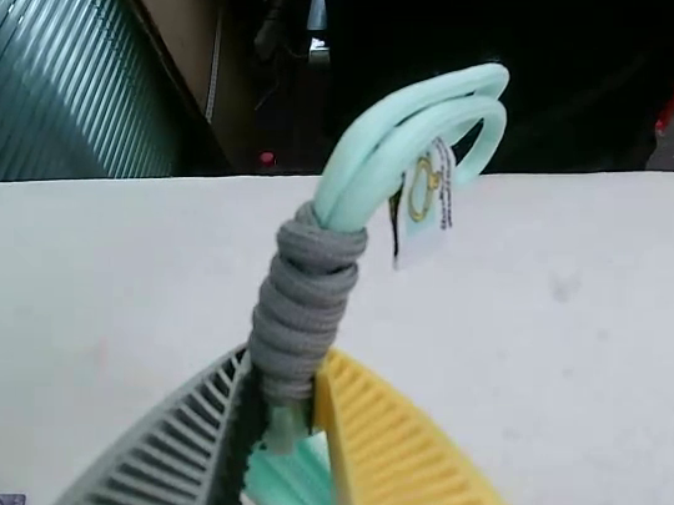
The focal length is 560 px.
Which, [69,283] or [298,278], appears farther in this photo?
[69,283]

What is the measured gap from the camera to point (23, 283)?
0.43 metres

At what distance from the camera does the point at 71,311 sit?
1.349 feet

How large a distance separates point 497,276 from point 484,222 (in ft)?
0.15

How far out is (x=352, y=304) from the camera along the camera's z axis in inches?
15.67

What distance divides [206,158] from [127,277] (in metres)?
0.89

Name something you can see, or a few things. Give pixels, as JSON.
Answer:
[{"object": "grey-wrapped pull cord", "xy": [302, 291]}]

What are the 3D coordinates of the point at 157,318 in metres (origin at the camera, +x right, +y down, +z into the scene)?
(-0.130, 0.048, 0.403)

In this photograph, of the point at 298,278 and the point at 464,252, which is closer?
the point at 298,278

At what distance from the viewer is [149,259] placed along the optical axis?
1.411 ft

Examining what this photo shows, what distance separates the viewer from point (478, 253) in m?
0.41

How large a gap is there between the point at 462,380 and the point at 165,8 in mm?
937

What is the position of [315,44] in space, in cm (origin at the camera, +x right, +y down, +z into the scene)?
(-2.8, -26.6, 73.0)

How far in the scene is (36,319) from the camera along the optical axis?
0.41 metres

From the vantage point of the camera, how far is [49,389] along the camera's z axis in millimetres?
379

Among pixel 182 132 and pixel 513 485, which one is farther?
pixel 182 132

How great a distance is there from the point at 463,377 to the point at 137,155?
851 millimetres

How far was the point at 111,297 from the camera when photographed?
0.41 meters
